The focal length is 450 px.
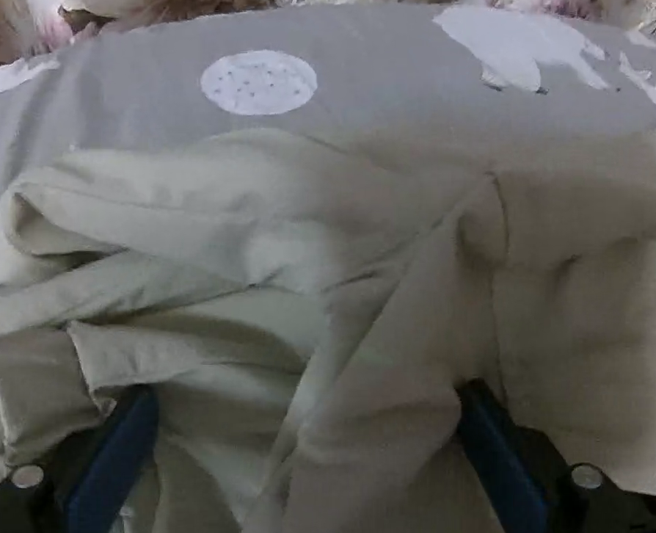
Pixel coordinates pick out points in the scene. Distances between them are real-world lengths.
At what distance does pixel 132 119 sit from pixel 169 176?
0.379 ft

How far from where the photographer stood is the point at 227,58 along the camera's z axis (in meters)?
0.221

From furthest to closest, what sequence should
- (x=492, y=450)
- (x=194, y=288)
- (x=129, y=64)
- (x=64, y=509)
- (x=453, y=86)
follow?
1. (x=453, y=86)
2. (x=129, y=64)
3. (x=194, y=288)
4. (x=492, y=450)
5. (x=64, y=509)

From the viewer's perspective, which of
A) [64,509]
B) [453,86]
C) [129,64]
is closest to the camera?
[64,509]

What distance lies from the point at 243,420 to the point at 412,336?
0.049 m

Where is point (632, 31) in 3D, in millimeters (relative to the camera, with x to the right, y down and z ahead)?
(349, -261, 374)

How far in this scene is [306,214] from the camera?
0.105 meters

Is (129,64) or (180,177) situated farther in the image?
(129,64)

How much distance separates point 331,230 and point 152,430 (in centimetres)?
6.6

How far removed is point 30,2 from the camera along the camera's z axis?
0.202m

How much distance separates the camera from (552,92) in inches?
10.18

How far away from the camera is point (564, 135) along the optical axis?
23.6 cm

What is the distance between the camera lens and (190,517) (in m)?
0.100

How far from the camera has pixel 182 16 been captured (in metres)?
0.284

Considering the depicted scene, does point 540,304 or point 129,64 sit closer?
point 540,304

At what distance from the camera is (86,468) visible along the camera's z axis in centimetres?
7.0

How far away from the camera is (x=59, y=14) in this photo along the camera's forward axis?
0.676 feet

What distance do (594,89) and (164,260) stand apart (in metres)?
0.319

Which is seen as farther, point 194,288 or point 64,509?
point 194,288

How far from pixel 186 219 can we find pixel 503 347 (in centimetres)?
9.3

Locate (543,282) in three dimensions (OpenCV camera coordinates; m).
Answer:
(0.064, 0.005, 0.124)

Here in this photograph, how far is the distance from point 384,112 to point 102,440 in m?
0.193

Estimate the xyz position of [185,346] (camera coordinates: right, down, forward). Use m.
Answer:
(-0.036, 0.020, 0.108)
